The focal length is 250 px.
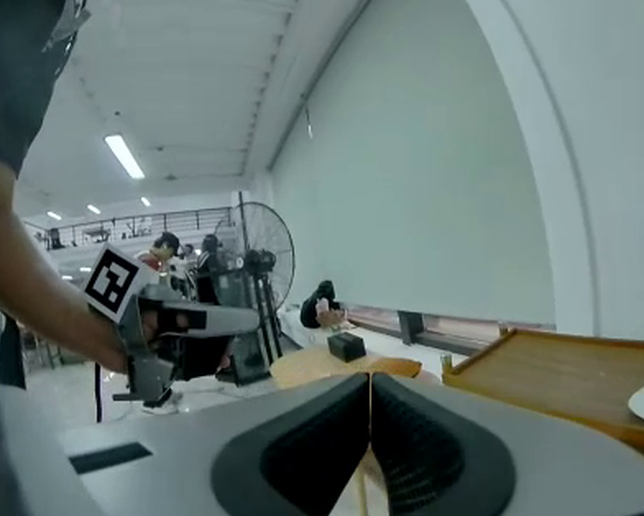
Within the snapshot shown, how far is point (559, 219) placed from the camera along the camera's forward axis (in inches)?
15.97

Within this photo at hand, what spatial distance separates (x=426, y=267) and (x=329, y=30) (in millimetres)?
1696

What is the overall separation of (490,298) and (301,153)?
2120mm

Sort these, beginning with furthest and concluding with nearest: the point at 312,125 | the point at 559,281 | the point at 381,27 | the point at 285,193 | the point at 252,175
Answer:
the point at 252,175
the point at 285,193
the point at 312,125
the point at 381,27
the point at 559,281

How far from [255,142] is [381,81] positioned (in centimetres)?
234.6

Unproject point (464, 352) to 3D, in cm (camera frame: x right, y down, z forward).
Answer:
(63.4, 44.1, 96.7)

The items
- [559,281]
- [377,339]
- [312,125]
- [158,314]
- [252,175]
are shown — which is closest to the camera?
[158,314]

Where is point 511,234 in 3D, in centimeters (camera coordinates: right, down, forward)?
(59.3, -7.7, 63.6)

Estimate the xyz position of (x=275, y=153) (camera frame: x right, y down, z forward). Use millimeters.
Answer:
(-629, -1329, 3088)

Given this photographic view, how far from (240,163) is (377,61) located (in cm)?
329.0

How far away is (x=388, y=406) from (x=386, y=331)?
5.256 feet

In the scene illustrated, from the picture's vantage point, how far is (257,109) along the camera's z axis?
2.661 meters

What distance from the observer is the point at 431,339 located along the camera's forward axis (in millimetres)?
1196

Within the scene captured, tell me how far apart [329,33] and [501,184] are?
63.59 inches

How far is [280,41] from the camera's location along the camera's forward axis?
5.752 feet

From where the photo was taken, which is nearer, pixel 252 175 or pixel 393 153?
pixel 393 153

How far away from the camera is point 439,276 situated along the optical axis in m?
0.971

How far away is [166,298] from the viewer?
239mm

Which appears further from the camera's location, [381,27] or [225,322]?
[381,27]

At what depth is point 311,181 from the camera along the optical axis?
7.088ft

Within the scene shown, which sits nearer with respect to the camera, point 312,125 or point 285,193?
point 312,125

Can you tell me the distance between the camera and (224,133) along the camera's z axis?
3.059 m

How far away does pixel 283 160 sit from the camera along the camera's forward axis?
2901 millimetres
